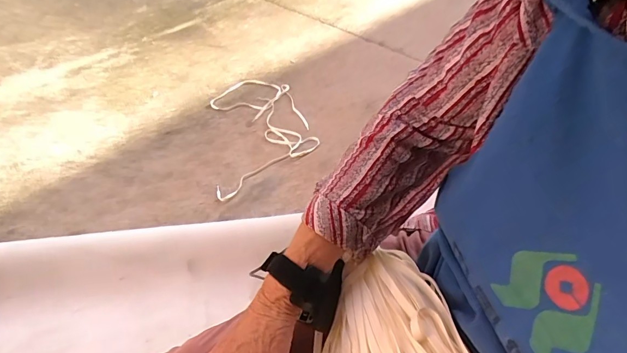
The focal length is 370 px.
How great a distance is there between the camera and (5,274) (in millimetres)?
809

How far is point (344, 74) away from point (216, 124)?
1.748 feet

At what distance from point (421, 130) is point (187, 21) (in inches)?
86.15

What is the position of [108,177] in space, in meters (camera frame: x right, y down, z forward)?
(-0.618, 0.002, 1.119)

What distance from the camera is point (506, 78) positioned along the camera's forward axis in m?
0.254

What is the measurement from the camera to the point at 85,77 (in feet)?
5.488

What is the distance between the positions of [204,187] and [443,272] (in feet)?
2.634

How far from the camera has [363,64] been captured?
59.68 inches

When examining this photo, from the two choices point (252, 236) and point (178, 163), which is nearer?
point (252, 236)

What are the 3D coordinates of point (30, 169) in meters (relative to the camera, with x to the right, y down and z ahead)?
(-0.898, -0.023, 1.175)

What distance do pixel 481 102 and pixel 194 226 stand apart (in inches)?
28.53

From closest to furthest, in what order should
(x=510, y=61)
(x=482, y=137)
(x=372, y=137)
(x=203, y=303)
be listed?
1. (x=510, y=61)
2. (x=482, y=137)
3. (x=372, y=137)
4. (x=203, y=303)

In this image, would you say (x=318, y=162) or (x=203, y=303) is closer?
(x=203, y=303)

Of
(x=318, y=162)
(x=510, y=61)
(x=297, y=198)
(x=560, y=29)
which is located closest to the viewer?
(x=560, y=29)

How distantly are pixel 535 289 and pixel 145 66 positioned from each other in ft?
6.008

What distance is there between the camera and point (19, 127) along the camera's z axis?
138.3cm

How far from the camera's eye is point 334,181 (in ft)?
1.121

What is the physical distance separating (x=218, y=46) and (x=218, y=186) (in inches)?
41.45

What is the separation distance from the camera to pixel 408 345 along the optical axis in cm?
32.0

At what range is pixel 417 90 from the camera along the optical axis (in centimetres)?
32.1

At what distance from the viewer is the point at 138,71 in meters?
1.689

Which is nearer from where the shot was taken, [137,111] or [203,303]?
[203,303]

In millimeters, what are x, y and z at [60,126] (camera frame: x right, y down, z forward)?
(-940, -186, 1374)
